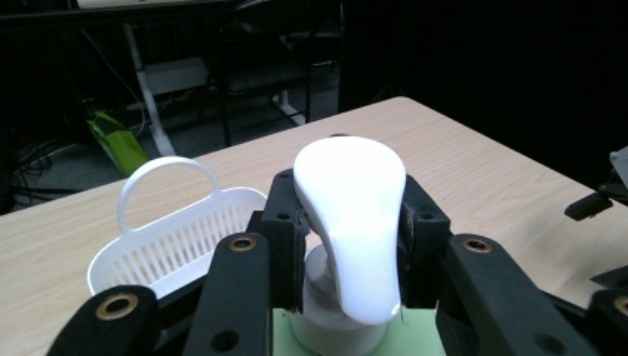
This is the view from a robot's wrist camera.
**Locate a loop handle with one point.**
(163,178)

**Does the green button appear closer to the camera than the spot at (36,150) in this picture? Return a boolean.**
No green button in this image

